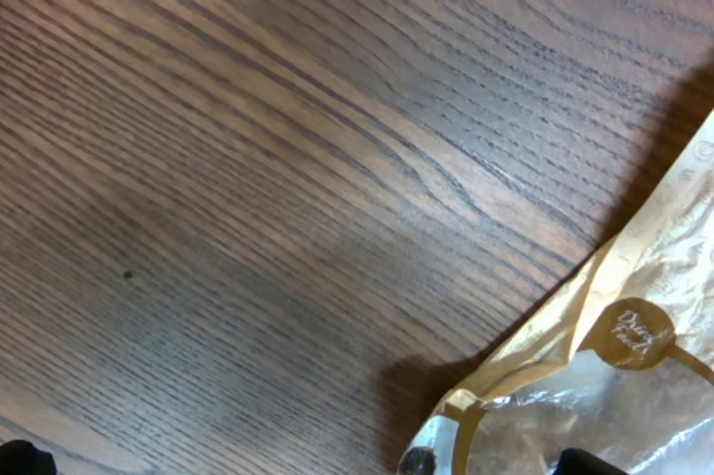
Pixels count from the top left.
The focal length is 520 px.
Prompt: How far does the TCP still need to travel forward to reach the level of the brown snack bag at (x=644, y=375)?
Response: 6.2 cm

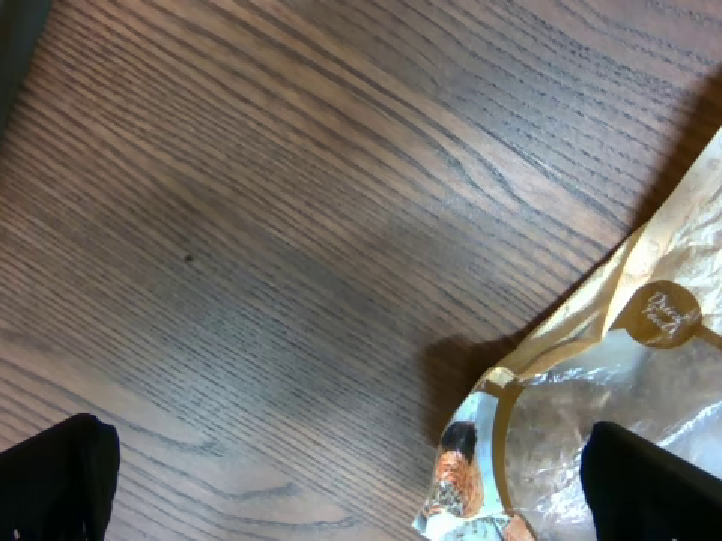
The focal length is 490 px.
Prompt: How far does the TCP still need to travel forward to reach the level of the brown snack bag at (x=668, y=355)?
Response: 6.2 cm

